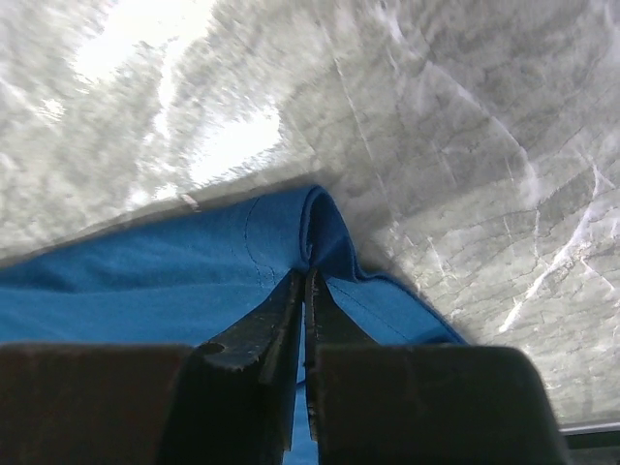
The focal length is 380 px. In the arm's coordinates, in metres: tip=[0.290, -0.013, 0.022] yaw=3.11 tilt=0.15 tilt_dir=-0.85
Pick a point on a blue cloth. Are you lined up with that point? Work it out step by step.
Blue cloth: at (175, 280)
Going straight down, the gripper lands at: (308, 255)
Offset right in the image ≈ -0.061 m
Offset up in the image ≈ -0.021 m
Image right, in the arm's axes = (cos(yaw), sin(yaw)) = (cos(3.11), sin(3.11)) = (-1.000, 0.032)
Image up, in the arm's axes = (-sin(yaw), cos(yaw)) = (-0.032, -1.000)
Move = offset right * image right + offset up * image up = -0.061 * (-1.000, 0.032) + (-0.021) * (-0.032, -1.000) = (0.062, 0.019) m
Target = tip + move = (0.290, -0.013) + (0.062, 0.019) = (0.352, 0.006) m
Distance to move = sqrt(0.062^2 + 0.019^2) = 0.065 m
Lined up (within 0.02 m)? 0.065 >= 0.02, so no
